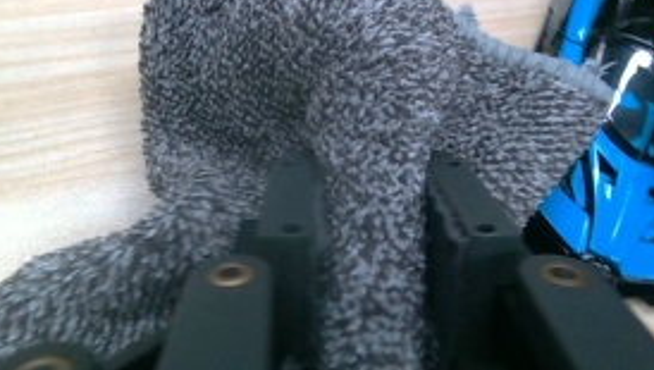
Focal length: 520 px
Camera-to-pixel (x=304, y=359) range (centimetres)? Roughly 7.6 centimeters
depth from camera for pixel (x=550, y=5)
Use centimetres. Roughly 18.4 centimeters
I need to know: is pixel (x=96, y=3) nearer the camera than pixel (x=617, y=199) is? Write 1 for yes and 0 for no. 0
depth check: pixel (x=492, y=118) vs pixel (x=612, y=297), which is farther Pixel (x=492, y=118)
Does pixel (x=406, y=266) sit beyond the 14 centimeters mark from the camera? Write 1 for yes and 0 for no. 0
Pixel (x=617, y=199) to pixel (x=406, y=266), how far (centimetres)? Roughly 8.3 centimeters
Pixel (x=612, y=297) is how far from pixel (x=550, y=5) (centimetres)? Roughly 14.9 centimeters
